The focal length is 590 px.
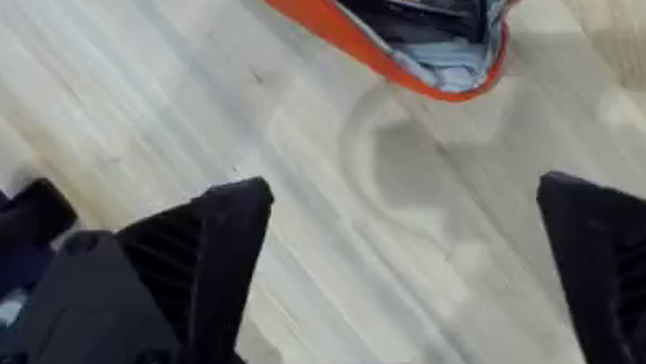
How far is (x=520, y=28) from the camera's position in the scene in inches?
15.83

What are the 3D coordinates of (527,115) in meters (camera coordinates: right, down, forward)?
(0.149, -0.048, 0.417)

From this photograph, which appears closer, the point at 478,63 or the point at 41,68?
the point at 478,63

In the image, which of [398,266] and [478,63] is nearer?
[478,63]

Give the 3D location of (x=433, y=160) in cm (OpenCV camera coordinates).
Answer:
(8.4, -1.6, 44.3)

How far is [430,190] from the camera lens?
1.475ft

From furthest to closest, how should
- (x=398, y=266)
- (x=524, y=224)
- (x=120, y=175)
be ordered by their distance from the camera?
(x=120, y=175)
(x=398, y=266)
(x=524, y=224)

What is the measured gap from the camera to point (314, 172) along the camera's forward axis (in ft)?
1.53

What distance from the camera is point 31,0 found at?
48.4cm

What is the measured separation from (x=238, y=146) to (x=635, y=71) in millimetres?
302

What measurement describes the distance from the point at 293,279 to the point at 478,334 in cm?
15.7

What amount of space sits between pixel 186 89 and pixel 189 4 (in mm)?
65

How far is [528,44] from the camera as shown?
1.324 feet

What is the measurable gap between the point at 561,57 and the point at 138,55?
0.32 meters

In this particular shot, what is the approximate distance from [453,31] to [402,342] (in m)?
0.25

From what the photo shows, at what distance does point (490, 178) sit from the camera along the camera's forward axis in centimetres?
43.6

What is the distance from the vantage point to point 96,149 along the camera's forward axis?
50.5 centimetres

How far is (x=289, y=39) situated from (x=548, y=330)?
30.3cm

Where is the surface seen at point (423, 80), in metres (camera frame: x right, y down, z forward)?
(0.061, -0.062, 0.352)

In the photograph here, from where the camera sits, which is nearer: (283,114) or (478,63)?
(478,63)

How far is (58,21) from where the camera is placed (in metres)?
0.48

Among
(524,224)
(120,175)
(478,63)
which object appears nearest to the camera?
(478,63)

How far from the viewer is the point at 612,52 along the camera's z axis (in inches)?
15.41
